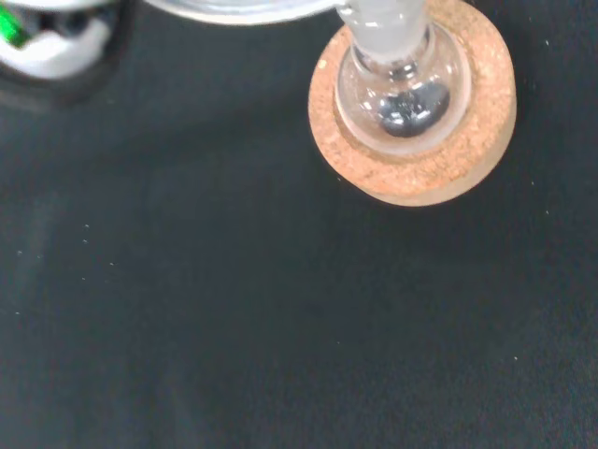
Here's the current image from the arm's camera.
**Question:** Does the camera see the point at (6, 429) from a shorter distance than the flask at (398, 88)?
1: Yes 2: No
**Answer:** 2

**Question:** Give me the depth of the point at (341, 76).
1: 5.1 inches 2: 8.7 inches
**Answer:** 2

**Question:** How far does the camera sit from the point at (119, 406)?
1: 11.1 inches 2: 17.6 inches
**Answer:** 1

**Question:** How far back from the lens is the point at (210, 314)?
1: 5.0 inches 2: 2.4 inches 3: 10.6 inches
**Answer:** 3

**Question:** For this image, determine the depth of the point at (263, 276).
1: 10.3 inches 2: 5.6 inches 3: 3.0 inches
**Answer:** 1

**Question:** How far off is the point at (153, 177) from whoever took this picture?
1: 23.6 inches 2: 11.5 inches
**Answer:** 2

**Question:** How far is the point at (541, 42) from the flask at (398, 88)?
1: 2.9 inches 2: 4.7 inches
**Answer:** 1

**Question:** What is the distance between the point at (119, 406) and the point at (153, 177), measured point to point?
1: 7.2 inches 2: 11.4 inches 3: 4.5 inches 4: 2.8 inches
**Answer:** 3

